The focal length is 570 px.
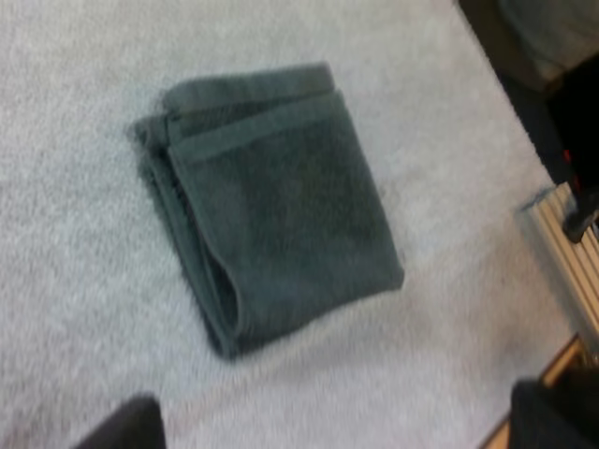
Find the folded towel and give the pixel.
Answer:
(270, 206)

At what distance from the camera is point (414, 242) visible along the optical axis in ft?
1.30

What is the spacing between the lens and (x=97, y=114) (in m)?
0.28

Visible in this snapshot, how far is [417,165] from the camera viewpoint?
42.9 centimetres

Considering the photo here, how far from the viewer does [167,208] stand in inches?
11.09

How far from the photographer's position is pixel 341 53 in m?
0.41

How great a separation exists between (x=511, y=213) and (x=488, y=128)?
0.266ft

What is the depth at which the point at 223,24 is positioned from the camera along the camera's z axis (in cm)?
35.3

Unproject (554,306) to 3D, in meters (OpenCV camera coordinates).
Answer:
(0.196, 0.058, 0.463)

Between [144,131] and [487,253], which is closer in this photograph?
[144,131]

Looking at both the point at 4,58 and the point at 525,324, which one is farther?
the point at 525,324

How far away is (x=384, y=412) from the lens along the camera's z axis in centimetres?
33.4

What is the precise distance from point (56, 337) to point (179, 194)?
88 millimetres

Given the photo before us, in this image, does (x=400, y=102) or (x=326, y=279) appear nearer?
(x=326, y=279)

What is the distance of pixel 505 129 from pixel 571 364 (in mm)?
213

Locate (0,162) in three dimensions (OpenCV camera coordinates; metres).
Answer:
(-0.134, -0.031, 0.248)

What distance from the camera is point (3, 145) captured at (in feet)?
0.82

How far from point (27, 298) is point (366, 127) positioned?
252 millimetres
